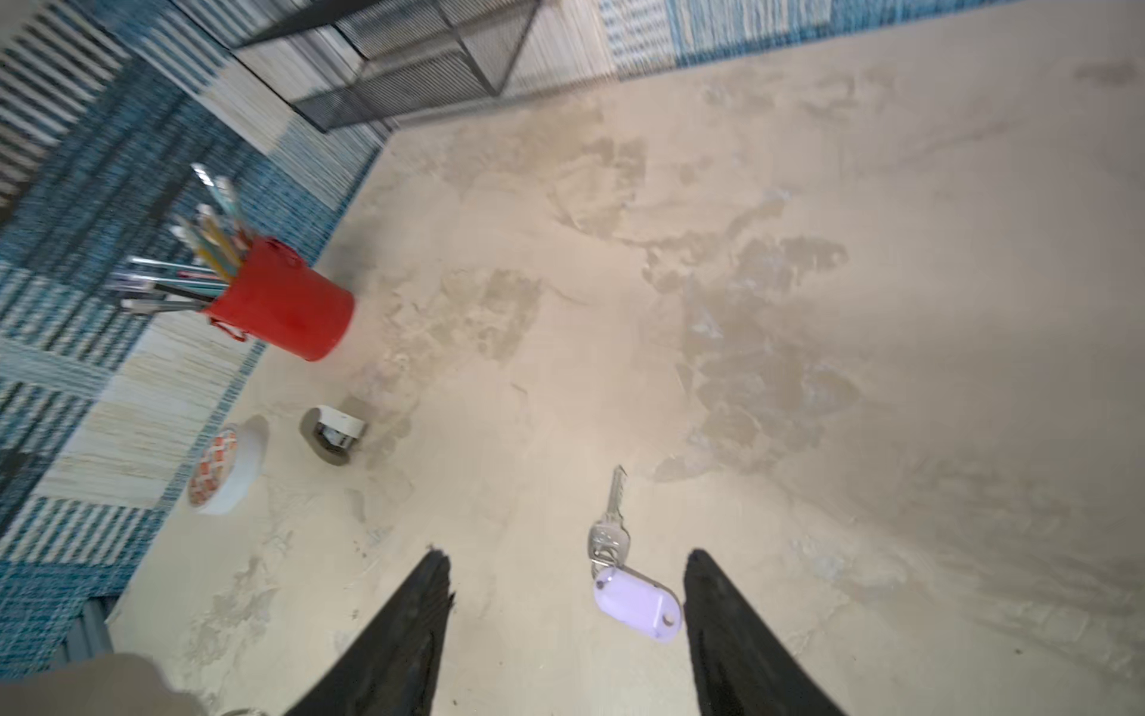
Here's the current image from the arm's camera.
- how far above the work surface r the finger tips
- Approximately 15.0 centimeters.
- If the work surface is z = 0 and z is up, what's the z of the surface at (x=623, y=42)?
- Approximately 1.9 centimeters.
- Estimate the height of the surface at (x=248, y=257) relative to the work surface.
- Approximately 11.5 centimeters.
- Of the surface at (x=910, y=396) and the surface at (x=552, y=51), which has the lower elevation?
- The surface at (x=910, y=396).
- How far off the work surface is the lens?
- Approximately 24.7 centimeters.
